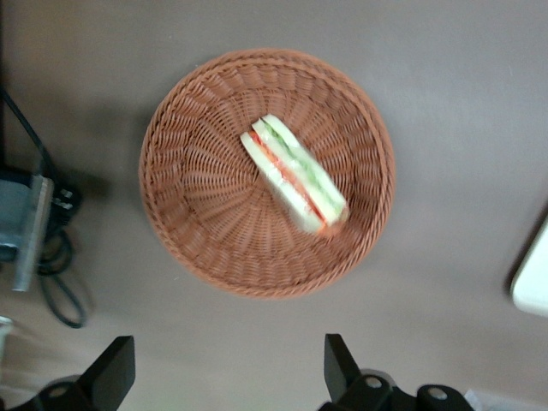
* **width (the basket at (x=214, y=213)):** 0.29 meters
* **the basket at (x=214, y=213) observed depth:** 0.43 meters
